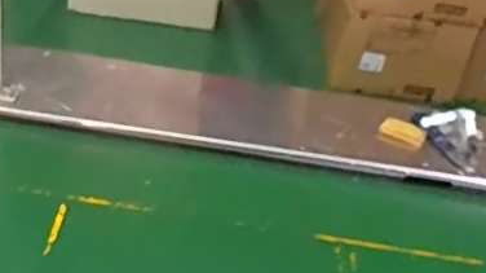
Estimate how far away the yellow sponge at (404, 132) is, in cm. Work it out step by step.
Endpoints: (379, 125), (424, 142)
Physical size ~ 8.0 cm
Size in pixels = sqrt((424 - 379)**2 + (142 - 125)**2) = 48 px
Focal length ~ 750 px
Distance from the camera = focal length * physical size / size in pixels = 750 * 8.0 / 48 = 125.0 cm
